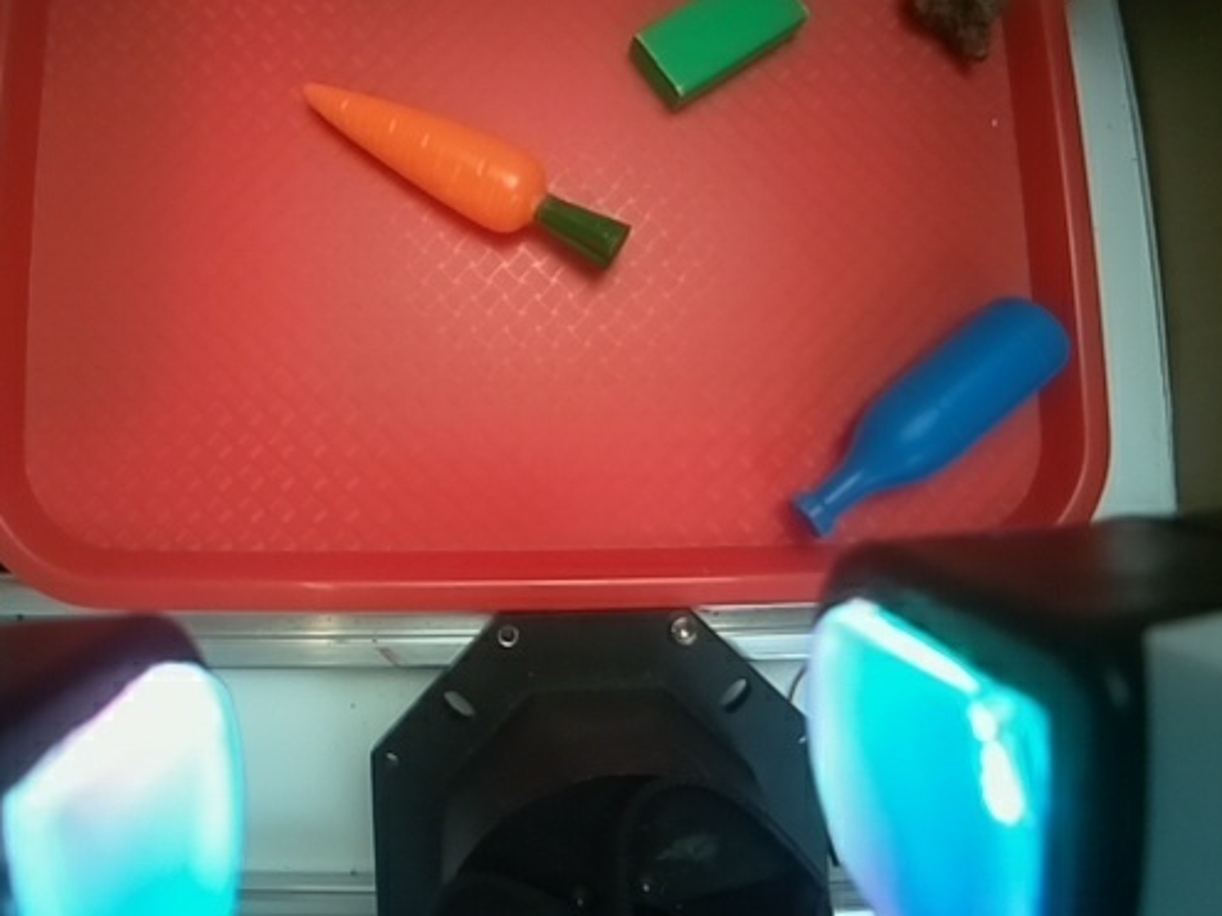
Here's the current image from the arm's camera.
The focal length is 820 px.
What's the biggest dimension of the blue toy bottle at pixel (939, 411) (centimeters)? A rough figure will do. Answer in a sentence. Measured end to end, the blue toy bottle at pixel (939, 411) is approximately 11 centimeters.
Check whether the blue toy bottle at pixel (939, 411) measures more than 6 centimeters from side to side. No
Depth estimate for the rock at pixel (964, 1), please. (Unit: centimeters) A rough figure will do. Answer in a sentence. The distance from the camera to the rock at pixel (964, 1) is 29 centimeters.
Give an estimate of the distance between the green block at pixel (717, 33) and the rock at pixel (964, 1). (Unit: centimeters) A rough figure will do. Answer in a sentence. The 3D distance between the green block at pixel (717, 33) and the rock at pixel (964, 1) comes to 9 centimeters.
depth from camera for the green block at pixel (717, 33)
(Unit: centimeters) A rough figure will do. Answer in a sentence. From the lens, the green block at pixel (717, 33) is about 29 centimeters away.
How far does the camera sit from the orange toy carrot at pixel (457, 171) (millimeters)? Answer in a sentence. From the lens, the orange toy carrot at pixel (457, 171) is about 280 millimeters away.
